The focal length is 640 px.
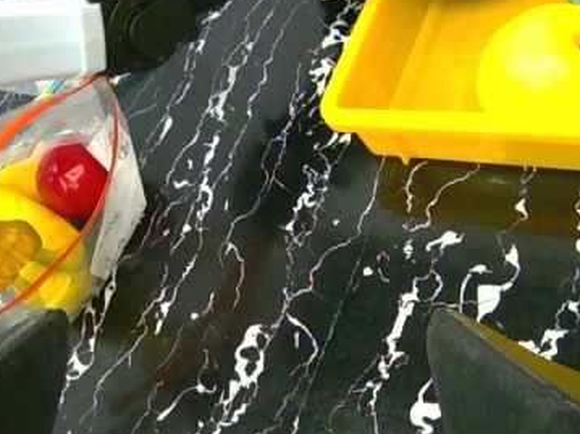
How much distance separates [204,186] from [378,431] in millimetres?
258

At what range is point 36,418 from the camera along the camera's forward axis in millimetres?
122

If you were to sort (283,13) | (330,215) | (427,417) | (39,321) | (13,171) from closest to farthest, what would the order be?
(39,321)
(427,417)
(330,215)
(13,171)
(283,13)

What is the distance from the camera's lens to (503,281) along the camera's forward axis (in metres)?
0.377

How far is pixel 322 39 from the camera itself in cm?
55.8

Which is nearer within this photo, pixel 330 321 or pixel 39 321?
pixel 39 321

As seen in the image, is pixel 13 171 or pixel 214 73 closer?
pixel 13 171

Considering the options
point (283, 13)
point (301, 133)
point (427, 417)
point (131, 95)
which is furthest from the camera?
point (131, 95)

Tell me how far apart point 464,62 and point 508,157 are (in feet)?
0.341

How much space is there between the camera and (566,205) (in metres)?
0.383

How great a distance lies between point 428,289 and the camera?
1.298ft

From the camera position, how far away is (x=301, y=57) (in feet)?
1.836

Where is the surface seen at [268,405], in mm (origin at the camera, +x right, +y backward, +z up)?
(-14, -404, -122)

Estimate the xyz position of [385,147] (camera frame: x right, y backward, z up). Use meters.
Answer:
(0.065, -0.439, 0.047)

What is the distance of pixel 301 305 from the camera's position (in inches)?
16.96

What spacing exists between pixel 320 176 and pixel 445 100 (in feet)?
0.340

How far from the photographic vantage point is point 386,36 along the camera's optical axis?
0.465m

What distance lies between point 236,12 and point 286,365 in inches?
15.03

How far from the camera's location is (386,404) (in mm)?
370

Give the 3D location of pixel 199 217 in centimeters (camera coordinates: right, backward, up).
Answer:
(-7.5, -51.9, 0.0)

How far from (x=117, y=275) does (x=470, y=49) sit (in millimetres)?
332

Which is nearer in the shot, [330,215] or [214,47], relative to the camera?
[330,215]

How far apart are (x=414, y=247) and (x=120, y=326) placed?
242mm
